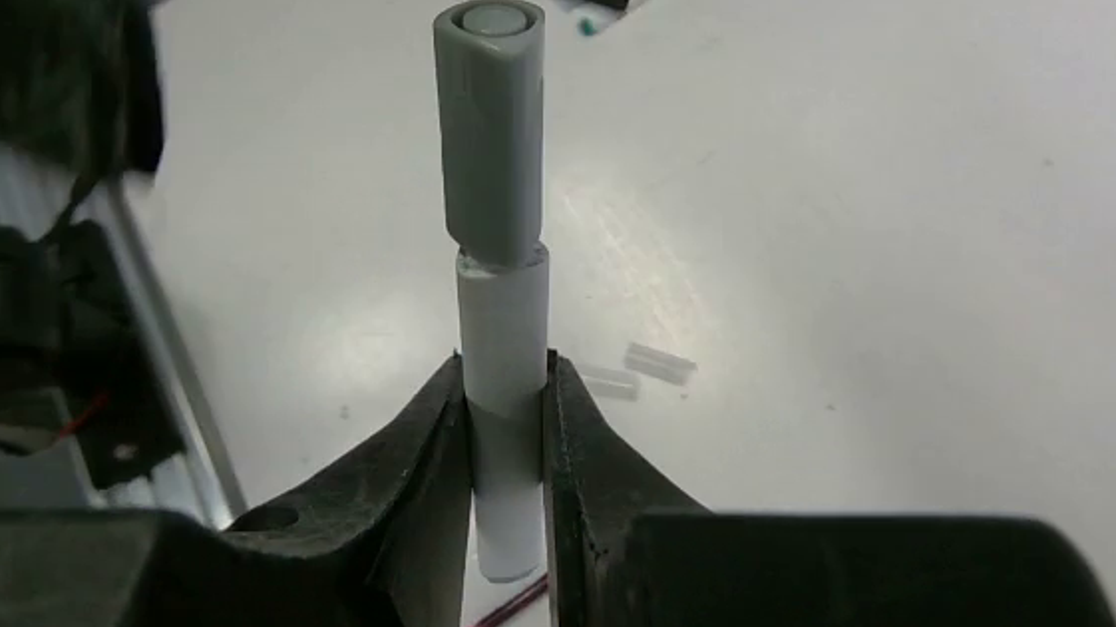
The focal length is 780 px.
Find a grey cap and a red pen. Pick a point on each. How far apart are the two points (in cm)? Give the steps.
Grey cap: at (488, 42), depth ≈ 8.5 cm
Red pen: at (514, 606), depth ≈ 46.7 cm
Gap across the image ≈ 22.2 cm
Depth gap = 46.7 - 8.5 = 38.2 cm
Total distance = sqrt(gap across the image^2 + depth gap^2) = sqrt(22.2^2 + 38.2^2) = 44.2 cm
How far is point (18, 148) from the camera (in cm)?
4.7
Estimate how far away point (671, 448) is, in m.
0.48
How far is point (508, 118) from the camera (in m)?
0.09
